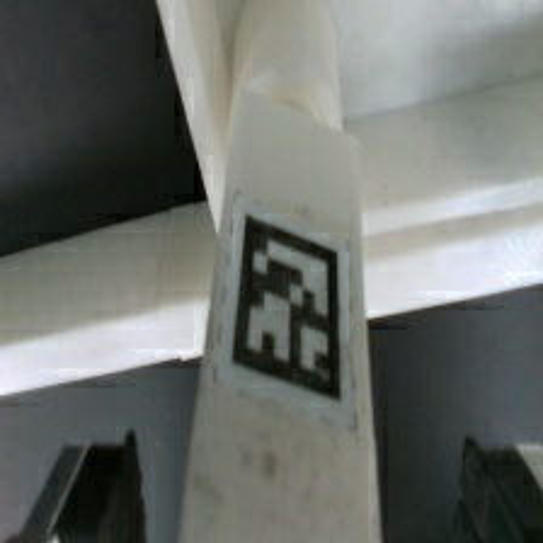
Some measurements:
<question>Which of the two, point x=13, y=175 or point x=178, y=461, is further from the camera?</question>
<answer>point x=178, y=461</answer>
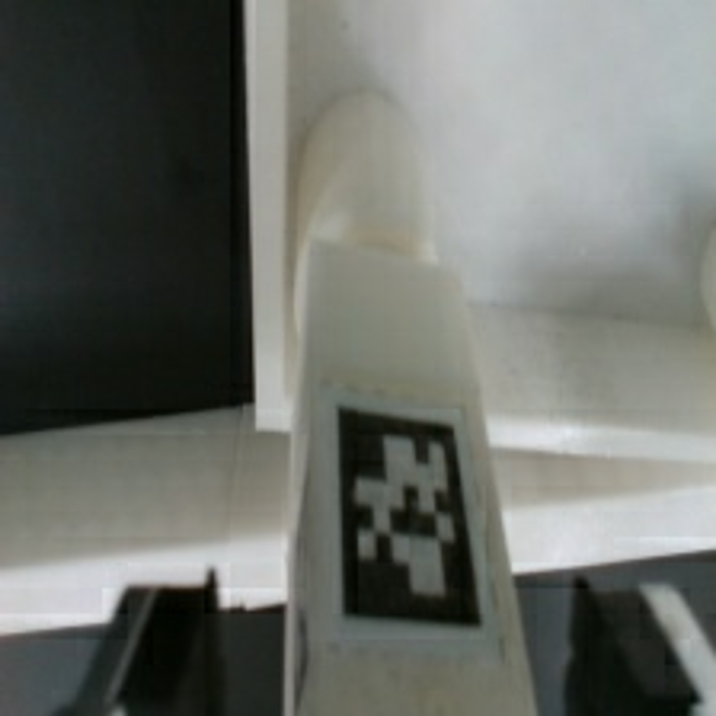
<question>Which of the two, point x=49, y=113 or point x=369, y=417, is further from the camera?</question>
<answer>point x=49, y=113</answer>
